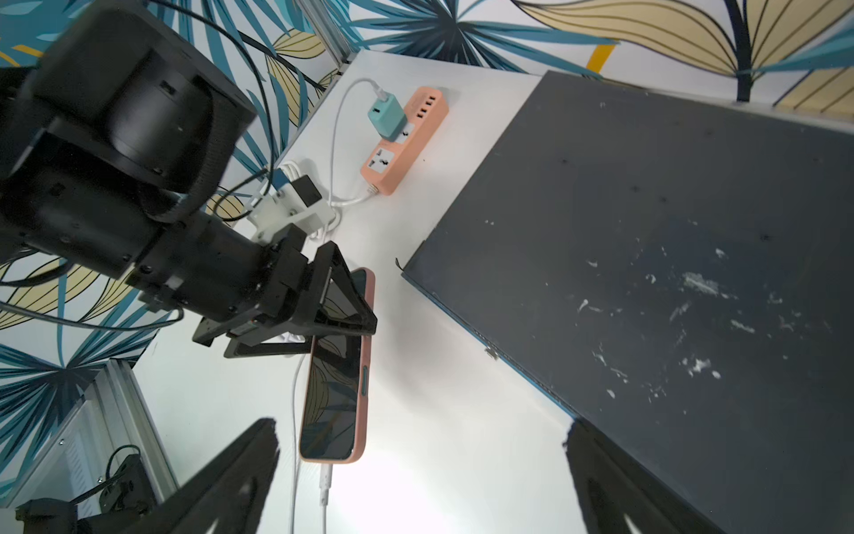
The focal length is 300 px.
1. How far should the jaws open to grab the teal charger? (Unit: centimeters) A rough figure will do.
5 centimetres.
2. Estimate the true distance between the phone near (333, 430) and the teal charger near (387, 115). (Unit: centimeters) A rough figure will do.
35 centimetres.
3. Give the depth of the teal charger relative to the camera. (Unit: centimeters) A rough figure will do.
40 centimetres.
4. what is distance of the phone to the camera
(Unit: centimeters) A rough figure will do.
22 centimetres.
